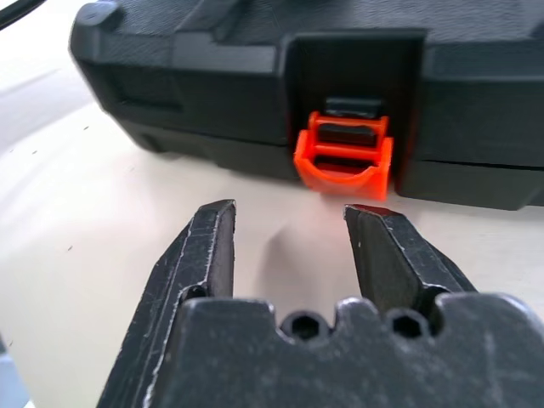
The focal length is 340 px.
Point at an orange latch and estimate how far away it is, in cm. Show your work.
Position in the image: (350, 163)
Endpoints: (297, 146), (390, 159)
Apparent span = √((390 - 297)² + (159 - 146)²) = 94 px
Actual span ≈ 2.8 cm
Depth = focal length × actual span / apparent span = 340 × 2.8 / 94 = 10.1 cm
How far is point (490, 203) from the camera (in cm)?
10.9
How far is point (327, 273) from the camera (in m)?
0.12
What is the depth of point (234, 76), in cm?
10.3
